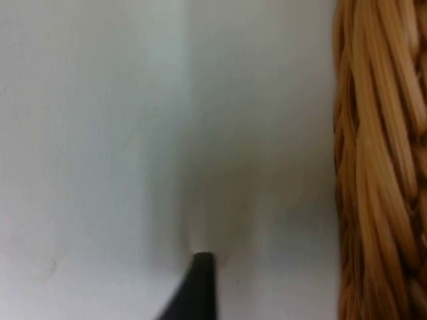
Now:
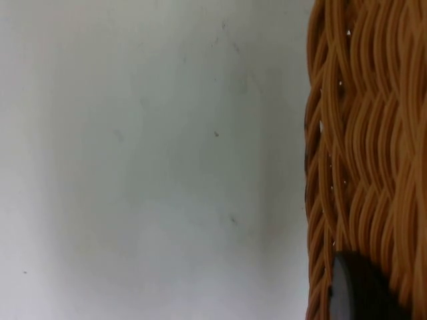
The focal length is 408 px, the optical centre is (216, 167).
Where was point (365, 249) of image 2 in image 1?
moved
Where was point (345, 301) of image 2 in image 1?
on the gripper
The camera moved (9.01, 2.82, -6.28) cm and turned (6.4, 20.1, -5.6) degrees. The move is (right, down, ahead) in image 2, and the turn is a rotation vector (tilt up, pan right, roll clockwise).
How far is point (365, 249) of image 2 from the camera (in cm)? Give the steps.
In image 1: it moved, so can't triangulate
Depth ~ 12.6 cm
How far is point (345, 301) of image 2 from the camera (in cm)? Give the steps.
In image 1: it moves with the camera, so can't triangulate
Depth ~ 11.3 cm
